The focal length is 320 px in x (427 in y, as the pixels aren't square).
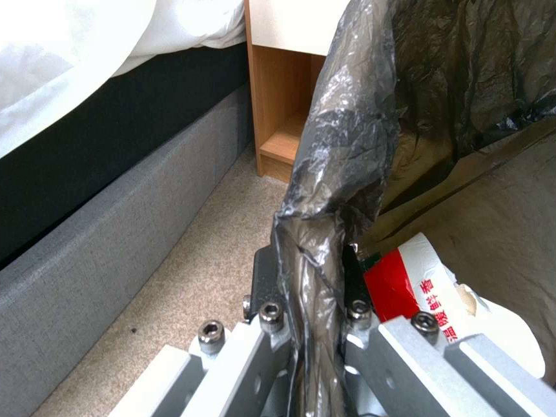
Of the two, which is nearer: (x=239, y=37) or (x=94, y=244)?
(x=94, y=244)

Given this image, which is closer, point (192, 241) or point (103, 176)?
point (103, 176)

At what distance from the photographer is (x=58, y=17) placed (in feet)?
0.896

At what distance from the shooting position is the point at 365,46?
0.120 meters

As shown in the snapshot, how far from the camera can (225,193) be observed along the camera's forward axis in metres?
0.720

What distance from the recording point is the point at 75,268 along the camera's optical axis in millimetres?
394

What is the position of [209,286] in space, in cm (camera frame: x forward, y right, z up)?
(56.7, -12.3, -10.6)

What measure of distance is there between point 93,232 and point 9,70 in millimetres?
182

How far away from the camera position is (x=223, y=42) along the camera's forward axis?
0.564 meters

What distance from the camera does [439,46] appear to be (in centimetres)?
18.0

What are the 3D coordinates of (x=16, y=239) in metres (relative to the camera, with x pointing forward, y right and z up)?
(0.340, -0.286, -0.025)

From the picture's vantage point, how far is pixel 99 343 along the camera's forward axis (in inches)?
18.60

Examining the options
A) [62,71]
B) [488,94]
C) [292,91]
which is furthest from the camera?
[292,91]

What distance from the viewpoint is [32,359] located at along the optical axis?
0.373 meters

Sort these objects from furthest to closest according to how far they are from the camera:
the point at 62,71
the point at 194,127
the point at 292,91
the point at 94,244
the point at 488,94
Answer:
1. the point at 292,91
2. the point at 194,127
3. the point at 94,244
4. the point at 62,71
5. the point at 488,94

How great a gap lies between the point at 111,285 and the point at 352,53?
1.510 ft

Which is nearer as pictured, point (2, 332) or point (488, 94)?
point (488, 94)

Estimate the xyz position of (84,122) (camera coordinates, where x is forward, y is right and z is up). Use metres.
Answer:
(0.378, -0.233, 0.077)

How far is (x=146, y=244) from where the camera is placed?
0.515 meters

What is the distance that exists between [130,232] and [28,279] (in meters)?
0.146

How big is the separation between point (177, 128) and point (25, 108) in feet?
0.857

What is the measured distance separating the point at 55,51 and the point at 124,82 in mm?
139

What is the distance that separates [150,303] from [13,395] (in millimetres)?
198
